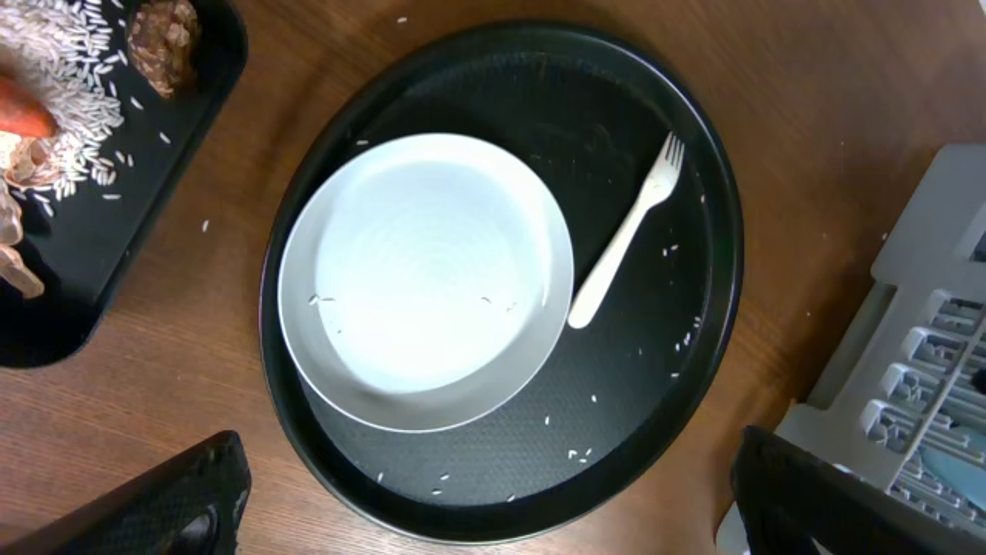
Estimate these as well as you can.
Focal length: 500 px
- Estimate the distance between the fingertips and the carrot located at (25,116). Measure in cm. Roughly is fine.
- Close to 26 centimeters.
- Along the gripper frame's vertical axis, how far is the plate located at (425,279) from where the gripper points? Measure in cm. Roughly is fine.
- The gripper's vertical error to the plate located at (425,279), expressed in its own frame, is 7 centimeters down.
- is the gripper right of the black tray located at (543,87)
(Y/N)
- N
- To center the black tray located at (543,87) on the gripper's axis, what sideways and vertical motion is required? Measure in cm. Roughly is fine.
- Move the gripper 3 centimeters right and 4 centimeters up.
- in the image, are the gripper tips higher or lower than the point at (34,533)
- The gripper tips are higher in the image.
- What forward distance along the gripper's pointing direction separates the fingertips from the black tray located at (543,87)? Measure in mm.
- Something like 276 millimeters.
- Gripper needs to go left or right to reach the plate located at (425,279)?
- Left, as far as I can tell.
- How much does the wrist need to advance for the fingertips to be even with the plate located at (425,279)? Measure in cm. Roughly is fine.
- About 22 centimeters, forward only.
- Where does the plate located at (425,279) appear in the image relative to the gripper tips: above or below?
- The plate located at (425,279) appears above the gripper tips in the image.
